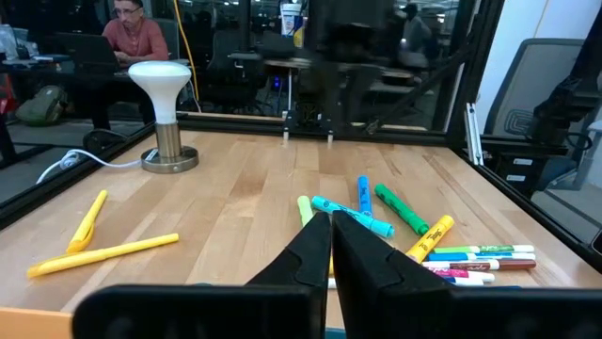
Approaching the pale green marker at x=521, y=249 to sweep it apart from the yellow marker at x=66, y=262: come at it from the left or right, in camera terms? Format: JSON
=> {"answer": "left"}
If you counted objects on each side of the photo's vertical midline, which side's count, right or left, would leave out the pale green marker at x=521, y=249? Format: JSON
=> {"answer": "left"}
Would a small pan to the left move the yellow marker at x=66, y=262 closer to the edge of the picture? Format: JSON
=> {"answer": "no"}
